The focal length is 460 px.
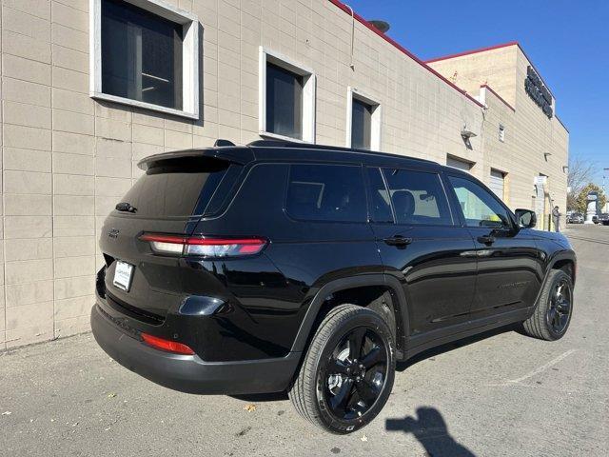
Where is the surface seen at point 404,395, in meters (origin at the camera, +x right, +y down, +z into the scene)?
(0.81, 1.34, 3.67)

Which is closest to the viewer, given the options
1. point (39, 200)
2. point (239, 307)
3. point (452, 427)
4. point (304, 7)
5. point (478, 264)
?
point (239, 307)

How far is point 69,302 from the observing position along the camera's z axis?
5156 millimetres

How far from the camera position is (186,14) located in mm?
6039

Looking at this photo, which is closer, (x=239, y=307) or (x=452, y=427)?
(x=239, y=307)

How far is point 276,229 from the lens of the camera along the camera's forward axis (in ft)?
8.90

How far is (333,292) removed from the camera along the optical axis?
297 centimetres

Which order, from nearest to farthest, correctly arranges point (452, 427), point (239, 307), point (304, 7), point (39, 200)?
point (239, 307) → point (452, 427) → point (39, 200) → point (304, 7)

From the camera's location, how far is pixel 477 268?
4.01 meters

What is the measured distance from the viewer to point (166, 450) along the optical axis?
288 centimetres

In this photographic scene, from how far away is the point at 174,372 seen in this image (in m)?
2.53

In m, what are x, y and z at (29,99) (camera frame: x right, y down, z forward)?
(-2.82, -1.33, 4.69)

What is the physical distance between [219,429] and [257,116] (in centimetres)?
511

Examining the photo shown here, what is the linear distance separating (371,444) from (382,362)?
0.55 metres

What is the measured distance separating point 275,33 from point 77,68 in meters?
3.49

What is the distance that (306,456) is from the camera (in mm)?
2846

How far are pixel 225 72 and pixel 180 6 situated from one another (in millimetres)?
1041

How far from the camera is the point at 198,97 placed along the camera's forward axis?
20.4 ft

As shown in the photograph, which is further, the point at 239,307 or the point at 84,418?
the point at 84,418

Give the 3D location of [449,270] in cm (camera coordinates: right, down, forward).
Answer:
(119, 35, 374)

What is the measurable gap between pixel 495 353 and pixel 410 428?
6.49 ft

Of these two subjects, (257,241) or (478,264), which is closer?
(257,241)

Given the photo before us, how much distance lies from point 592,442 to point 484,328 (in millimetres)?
1328
